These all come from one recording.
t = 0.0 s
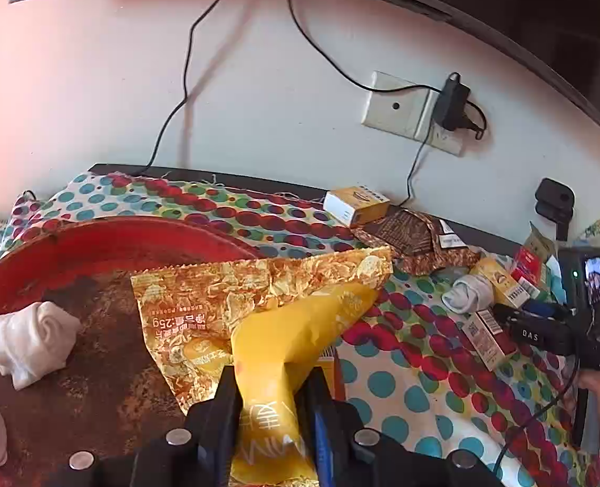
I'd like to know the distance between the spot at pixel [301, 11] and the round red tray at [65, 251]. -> Approx. 397 mm
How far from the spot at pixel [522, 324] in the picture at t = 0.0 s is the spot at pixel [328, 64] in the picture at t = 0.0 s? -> Approx. 392 mm
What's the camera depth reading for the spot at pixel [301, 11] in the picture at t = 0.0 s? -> Approx. 346 mm
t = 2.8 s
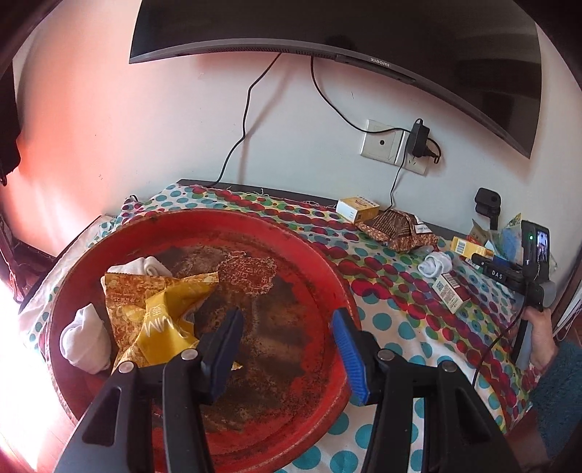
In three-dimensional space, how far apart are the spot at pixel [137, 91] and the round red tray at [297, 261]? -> Approx. 553 mm
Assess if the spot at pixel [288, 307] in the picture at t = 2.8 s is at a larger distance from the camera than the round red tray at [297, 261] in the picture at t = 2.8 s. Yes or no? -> No
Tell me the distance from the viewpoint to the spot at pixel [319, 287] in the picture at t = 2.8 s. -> Approx. 257 mm
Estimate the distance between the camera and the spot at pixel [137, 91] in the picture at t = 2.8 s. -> Approx. 346 mm
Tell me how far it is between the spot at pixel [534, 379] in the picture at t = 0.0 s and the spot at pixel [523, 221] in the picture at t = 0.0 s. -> Approx. 368 mm
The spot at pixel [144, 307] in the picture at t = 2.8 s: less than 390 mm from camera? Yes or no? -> Yes
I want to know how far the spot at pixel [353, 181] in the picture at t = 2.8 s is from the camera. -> Approx. 468 mm
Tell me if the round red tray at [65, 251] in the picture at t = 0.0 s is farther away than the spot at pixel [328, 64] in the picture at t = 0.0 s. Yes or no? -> No
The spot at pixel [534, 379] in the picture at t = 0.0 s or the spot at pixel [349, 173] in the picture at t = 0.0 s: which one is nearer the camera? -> The spot at pixel [534, 379] in the picture at t = 0.0 s
